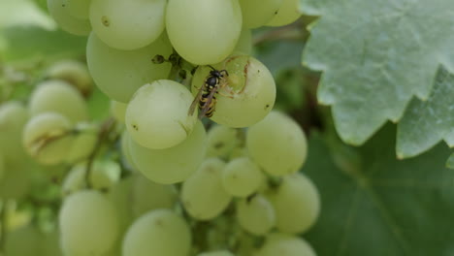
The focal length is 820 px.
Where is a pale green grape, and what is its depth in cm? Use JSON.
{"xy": [125, 66], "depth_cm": 19.5}
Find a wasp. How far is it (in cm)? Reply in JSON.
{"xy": [209, 93], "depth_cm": 18.5}
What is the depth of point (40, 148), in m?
0.271
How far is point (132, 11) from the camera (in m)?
0.184
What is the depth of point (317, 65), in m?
0.201
